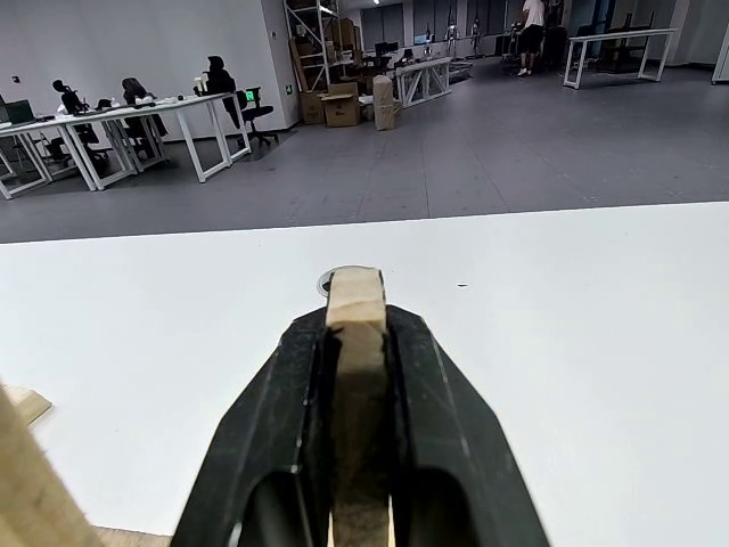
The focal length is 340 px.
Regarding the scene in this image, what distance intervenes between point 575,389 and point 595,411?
1.6 centimetres

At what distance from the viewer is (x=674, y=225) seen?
0.34 meters

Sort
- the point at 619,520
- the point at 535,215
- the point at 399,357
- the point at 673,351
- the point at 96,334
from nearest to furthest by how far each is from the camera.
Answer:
the point at 399,357 → the point at 619,520 → the point at 673,351 → the point at 96,334 → the point at 535,215

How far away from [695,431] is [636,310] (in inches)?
3.97

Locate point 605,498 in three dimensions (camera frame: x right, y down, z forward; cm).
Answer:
(10.9, 9.2, 15.5)

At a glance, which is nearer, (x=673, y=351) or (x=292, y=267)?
(x=673, y=351)

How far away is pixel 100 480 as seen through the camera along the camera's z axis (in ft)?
0.61

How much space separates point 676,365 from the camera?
0.21m

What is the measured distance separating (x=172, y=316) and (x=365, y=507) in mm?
290

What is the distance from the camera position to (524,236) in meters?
0.35

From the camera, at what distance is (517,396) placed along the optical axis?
20.4cm

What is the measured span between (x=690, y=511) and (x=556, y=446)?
0.182 feet

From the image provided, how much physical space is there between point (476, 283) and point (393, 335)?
0.805 feet

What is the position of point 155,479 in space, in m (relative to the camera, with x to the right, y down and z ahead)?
(-0.109, 0.097, 0.183)

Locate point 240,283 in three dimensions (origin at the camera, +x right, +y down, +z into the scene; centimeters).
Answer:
(-12.0, -1.1, 34.3)

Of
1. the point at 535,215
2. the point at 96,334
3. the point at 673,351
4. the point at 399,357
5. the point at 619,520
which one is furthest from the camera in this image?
the point at 535,215

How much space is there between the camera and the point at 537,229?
363 mm

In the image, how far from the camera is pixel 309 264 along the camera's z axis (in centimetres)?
35.7

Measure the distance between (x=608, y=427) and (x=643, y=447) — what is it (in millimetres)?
16

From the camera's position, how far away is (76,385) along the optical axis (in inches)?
9.84

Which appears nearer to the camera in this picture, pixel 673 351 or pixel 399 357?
pixel 399 357

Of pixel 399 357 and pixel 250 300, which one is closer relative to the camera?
pixel 399 357

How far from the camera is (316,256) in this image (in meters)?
0.37
